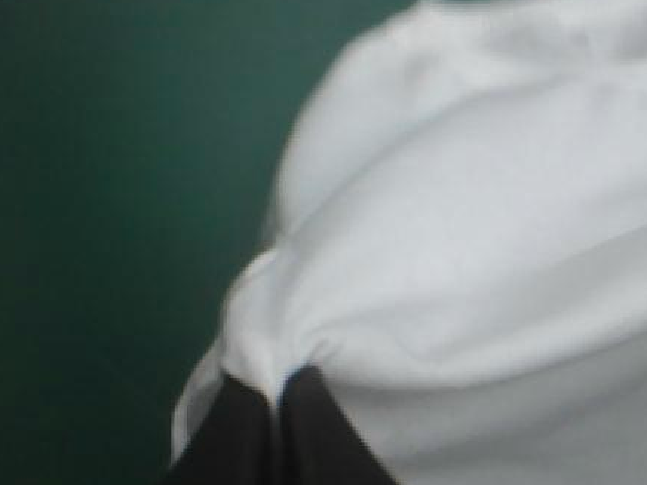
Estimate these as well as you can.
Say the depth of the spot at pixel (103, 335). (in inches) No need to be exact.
15in
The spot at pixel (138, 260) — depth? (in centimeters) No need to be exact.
39cm
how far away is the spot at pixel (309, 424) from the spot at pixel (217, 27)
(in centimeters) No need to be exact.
37cm
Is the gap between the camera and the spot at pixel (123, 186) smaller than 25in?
yes
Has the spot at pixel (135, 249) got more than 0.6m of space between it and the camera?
no
